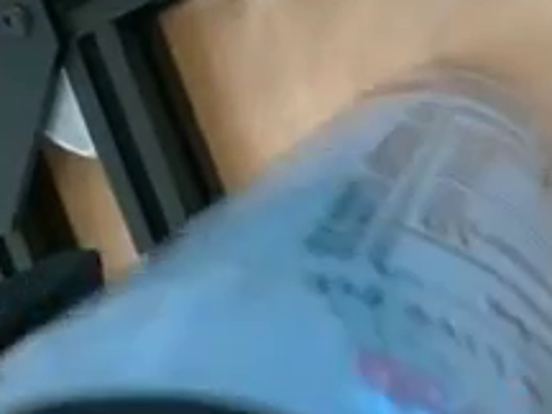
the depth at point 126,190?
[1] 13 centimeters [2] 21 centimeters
2
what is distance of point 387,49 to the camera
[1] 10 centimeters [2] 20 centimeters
2
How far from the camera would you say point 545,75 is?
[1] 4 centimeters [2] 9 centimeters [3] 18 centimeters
3
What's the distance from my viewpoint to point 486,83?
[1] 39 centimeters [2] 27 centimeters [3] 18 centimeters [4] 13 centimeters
3
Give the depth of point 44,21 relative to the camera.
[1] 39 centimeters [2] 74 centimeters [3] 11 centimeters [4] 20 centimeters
4
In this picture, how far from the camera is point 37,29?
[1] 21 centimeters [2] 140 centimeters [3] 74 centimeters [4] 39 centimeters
1
